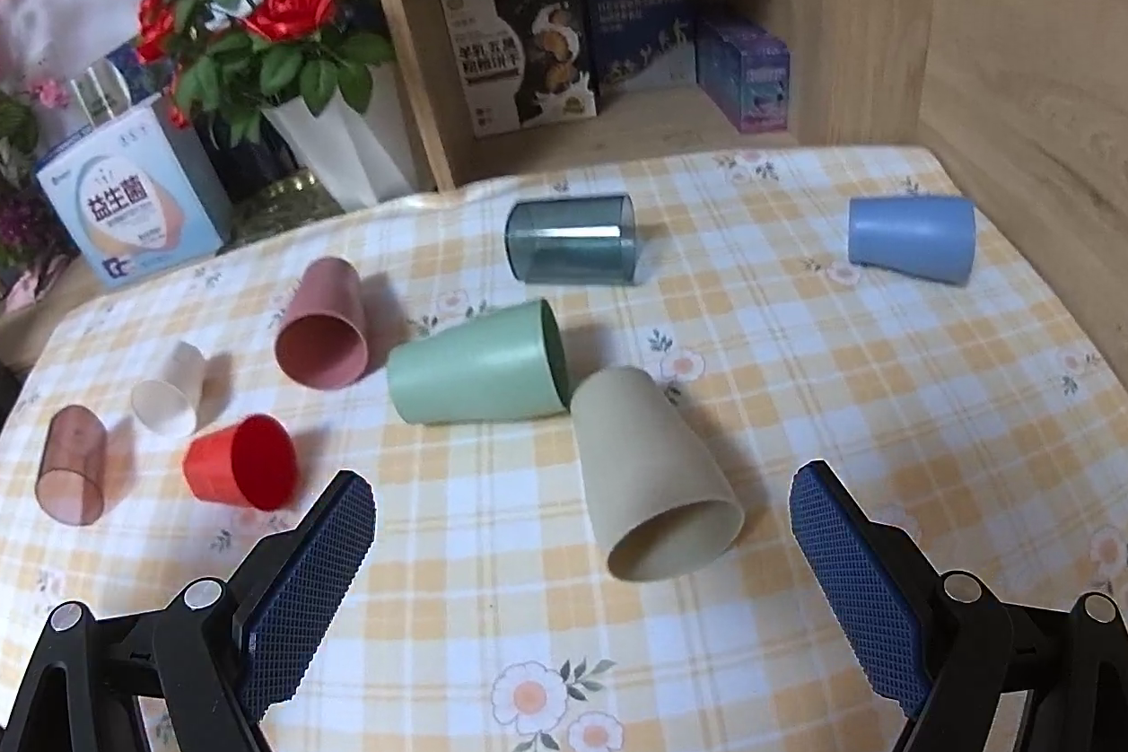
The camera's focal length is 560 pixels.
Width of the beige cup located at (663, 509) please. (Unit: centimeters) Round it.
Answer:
Roughly 6 cm
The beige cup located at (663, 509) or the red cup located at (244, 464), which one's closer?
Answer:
The beige cup
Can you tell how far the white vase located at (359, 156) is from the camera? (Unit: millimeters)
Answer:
Roughly 525 mm
